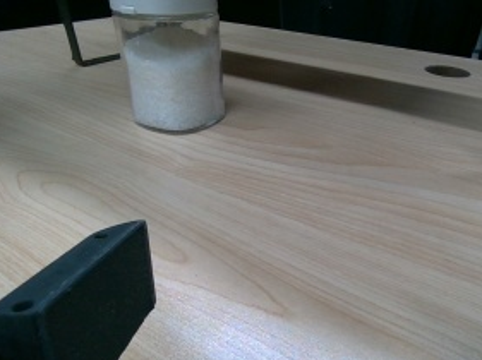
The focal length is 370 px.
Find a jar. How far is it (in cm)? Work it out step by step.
Location: (168, 31)
Edge pixels: (128, 67), (220, 61)
Span in the image = √((220 - 128)² + (67 - 61)²) = 92 px
Actual span ≈ 7.9 cm
Depth = focal length · actual span / span in the image = 370 · 7.9 / 92 = 31.8 cm
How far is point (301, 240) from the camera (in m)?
0.222
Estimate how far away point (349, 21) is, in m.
2.054
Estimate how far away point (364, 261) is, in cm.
21.0
